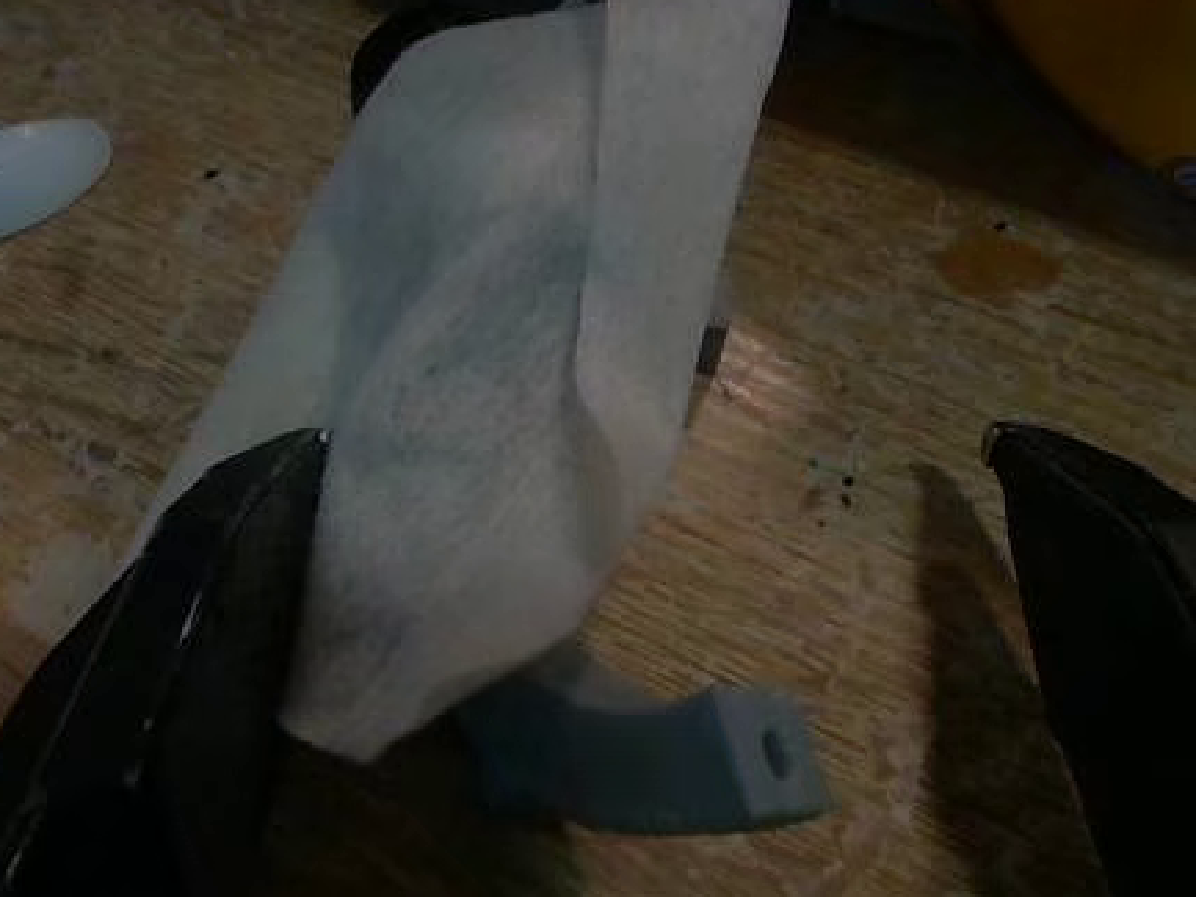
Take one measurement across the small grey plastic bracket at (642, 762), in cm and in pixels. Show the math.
True span ≈ 1.3 cm
Edges: (628, 834), (655, 699)
Span in pixels = sqrt((655 - 628)^2 + (834 - 699)^2) = 138 px
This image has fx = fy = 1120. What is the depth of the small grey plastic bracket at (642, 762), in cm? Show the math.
Distance = focal length * true span / span in pixels = 1120 * 1.3 / 138 = 10.6 cm
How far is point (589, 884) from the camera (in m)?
0.113
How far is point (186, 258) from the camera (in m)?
0.164
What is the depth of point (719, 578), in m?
0.133
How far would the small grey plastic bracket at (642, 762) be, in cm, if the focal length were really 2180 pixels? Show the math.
Distance = focal length * true span / span in pixels = 2180 * 1.3 / 138 = 20.5 cm
